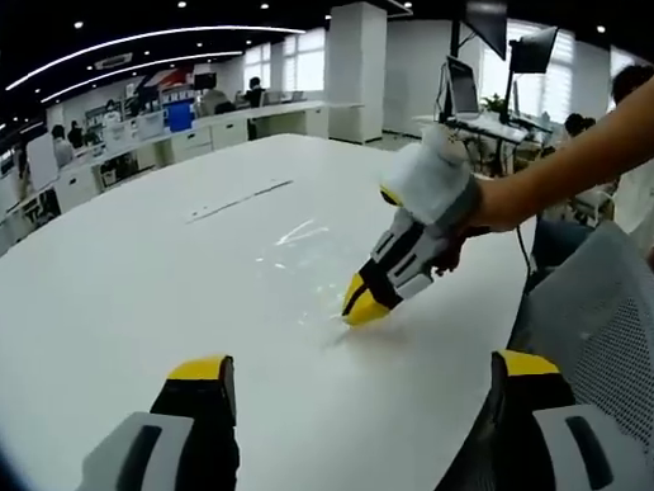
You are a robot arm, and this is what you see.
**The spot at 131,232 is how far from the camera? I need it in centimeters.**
49.6 cm.

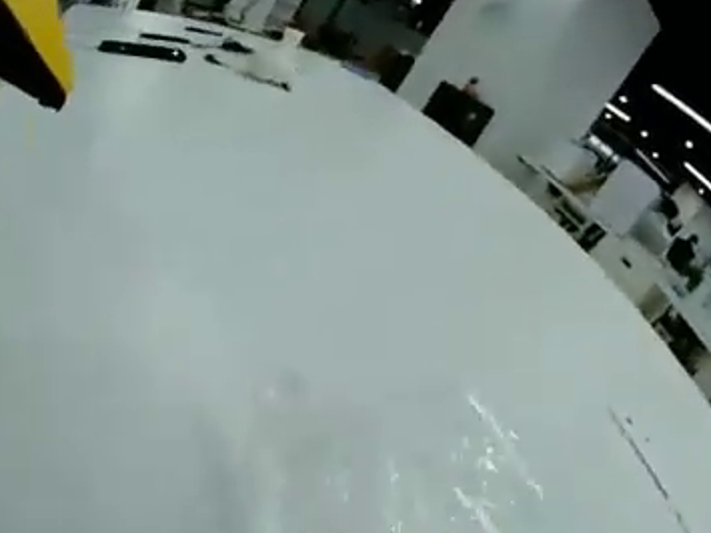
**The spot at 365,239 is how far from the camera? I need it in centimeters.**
40.3 cm.

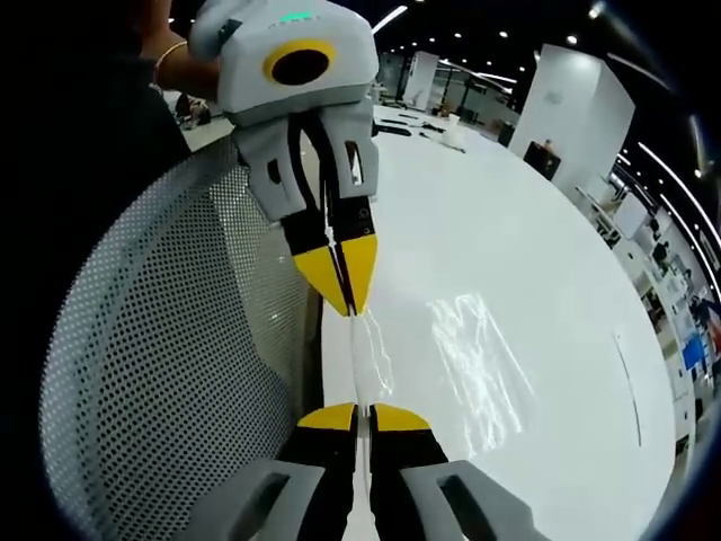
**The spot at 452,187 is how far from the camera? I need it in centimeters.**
47.6 cm.

